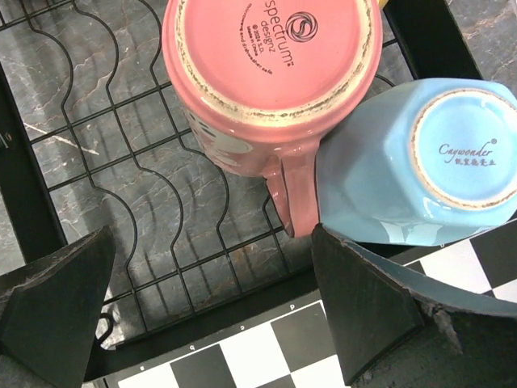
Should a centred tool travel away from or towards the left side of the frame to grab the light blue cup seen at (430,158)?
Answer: away from
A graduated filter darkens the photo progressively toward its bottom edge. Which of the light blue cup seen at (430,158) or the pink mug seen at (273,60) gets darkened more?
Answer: the light blue cup
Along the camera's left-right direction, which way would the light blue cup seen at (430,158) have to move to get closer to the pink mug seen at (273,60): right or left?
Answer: left
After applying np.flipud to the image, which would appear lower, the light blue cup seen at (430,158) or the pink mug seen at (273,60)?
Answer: the pink mug
